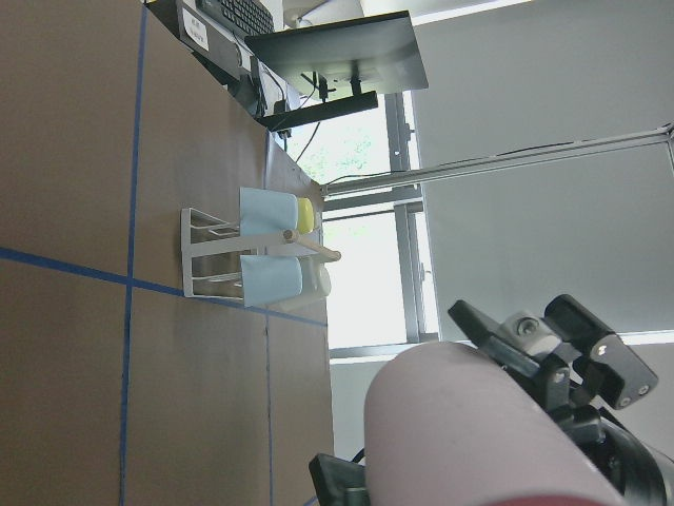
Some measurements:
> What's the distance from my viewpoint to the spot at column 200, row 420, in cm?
70.6 centimeters
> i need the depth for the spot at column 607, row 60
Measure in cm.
234.2 centimeters
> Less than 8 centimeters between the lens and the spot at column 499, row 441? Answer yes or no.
no
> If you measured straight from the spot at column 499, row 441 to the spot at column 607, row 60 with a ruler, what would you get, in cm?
271.9 centimeters
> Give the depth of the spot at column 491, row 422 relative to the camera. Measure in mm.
149 millimeters
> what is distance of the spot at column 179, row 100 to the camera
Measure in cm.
75.3 centimeters
